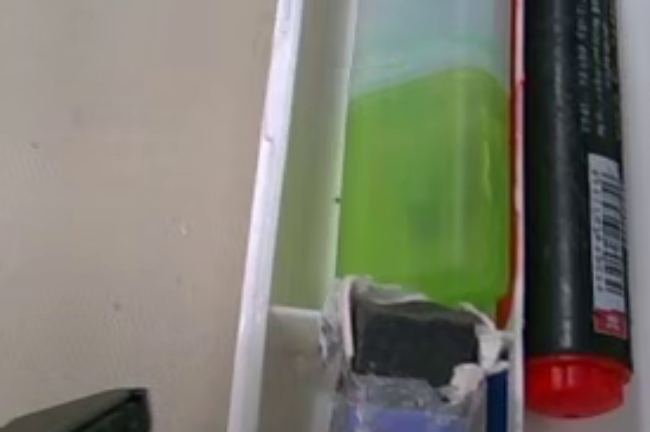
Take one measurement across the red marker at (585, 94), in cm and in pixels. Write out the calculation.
Physical size ≈ 1.6 cm
Endpoints: (523, 97), (620, 93)
Apparent size = √((620 - 523)² + (97 - 93)²) = 97 px
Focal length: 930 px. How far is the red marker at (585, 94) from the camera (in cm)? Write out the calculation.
Depth = focal length × physical size / apparent size = 930 × 1.6 / 97 = 15.3 cm
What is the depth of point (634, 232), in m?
0.162
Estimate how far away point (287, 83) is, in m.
0.150
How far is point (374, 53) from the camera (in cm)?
14.6
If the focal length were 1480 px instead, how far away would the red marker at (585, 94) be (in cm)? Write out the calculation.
Depth = focal length × physical size / apparent size = 1480 × 1.6 / 97 = 24.4 cm
